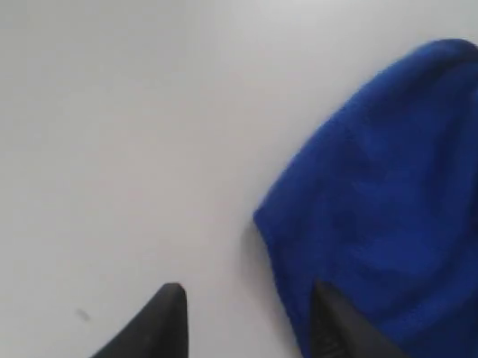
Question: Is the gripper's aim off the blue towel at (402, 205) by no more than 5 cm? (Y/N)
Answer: N

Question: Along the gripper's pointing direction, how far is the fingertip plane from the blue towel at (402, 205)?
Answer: Approximately 3.5 in

